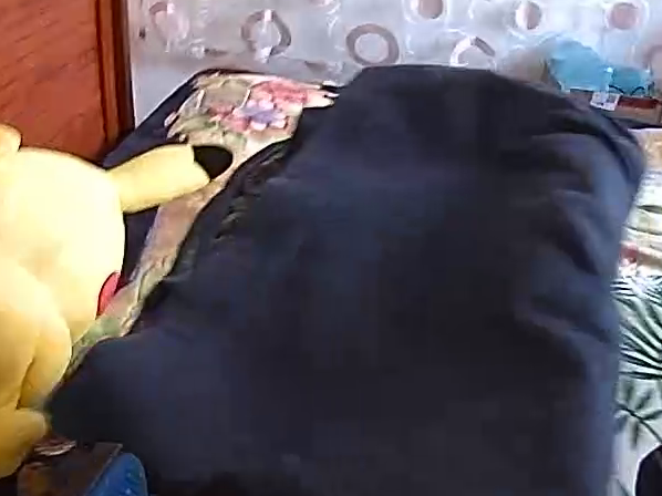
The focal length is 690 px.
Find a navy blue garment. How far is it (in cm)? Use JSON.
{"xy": [365, 369], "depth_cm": 21.2}
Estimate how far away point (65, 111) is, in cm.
96.4
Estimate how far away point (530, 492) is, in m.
0.178
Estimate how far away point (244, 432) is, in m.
0.178
